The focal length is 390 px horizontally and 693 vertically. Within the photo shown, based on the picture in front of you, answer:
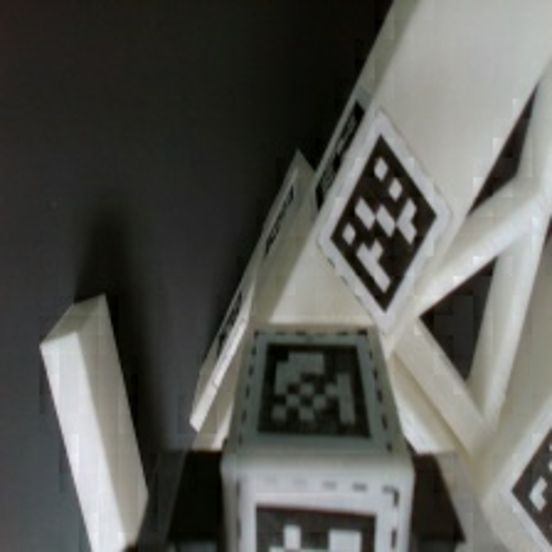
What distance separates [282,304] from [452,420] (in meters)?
0.06

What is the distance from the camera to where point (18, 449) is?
24.3 cm

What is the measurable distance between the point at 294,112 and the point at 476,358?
111 mm

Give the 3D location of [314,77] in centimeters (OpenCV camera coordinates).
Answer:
(1.7, -5.5, 19.7)

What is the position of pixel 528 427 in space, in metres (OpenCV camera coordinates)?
(0.073, 0.026, 0.115)

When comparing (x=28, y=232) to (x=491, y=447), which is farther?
(x=28, y=232)

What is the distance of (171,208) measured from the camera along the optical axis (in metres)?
0.21

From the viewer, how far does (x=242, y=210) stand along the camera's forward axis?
0.21 metres

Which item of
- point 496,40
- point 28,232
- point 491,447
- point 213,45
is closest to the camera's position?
point 496,40

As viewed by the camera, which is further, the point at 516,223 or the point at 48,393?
the point at 48,393

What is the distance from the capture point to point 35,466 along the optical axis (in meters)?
0.24

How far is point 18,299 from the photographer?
22.5 cm

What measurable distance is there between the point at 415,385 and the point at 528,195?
45 mm

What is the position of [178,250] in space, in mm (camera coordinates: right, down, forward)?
(-56, -7, 216)

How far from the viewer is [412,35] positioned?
0.309 feet

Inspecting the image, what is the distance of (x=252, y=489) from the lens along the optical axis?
0.224ft

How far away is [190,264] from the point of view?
21.8 cm

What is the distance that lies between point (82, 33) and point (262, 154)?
0.317 feet

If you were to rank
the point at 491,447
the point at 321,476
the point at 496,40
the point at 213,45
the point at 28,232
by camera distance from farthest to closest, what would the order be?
the point at 28,232
the point at 213,45
the point at 491,447
the point at 496,40
the point at 321,476

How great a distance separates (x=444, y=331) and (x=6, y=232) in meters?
0.25

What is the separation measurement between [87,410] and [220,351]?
7.1cm

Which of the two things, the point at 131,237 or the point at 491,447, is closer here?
the point at 491,447

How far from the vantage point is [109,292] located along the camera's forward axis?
0.730 feet
